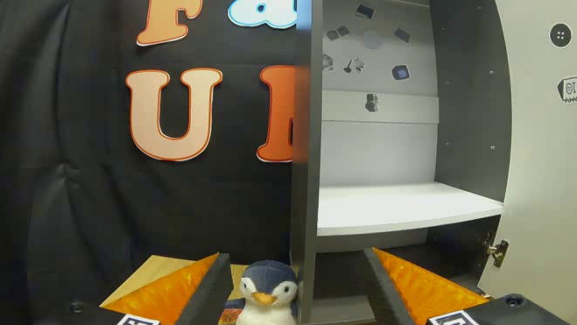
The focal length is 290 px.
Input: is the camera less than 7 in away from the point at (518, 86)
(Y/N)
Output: N.
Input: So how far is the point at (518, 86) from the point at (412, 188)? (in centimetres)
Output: 34.0 cm.
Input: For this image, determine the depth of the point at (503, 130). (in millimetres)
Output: 401 mm.
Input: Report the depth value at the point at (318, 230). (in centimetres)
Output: 36.3 cm.
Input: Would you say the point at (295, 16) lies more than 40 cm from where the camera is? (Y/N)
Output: Y.
